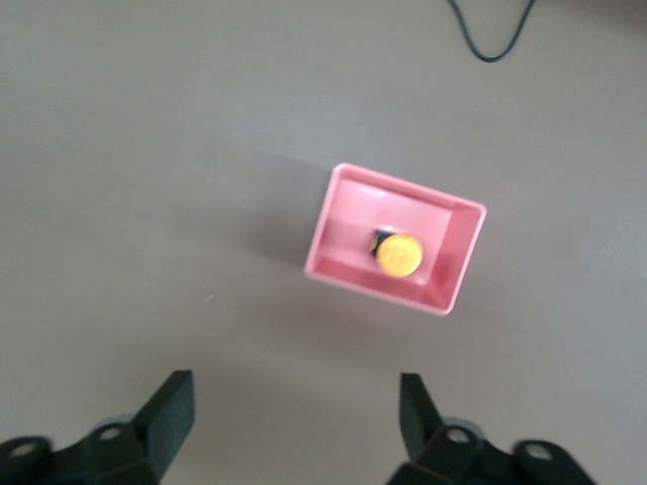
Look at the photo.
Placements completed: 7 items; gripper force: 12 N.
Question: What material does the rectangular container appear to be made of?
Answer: Smooth, glossy plastic

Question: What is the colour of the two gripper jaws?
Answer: The gripper jaws are black.

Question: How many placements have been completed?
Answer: 7 items

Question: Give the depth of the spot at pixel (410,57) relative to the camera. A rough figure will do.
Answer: 41 centimeters

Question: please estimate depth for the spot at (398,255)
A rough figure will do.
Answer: 35 centimeters

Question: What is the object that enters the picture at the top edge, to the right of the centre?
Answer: It is a thin, dark, curved cable or cord.

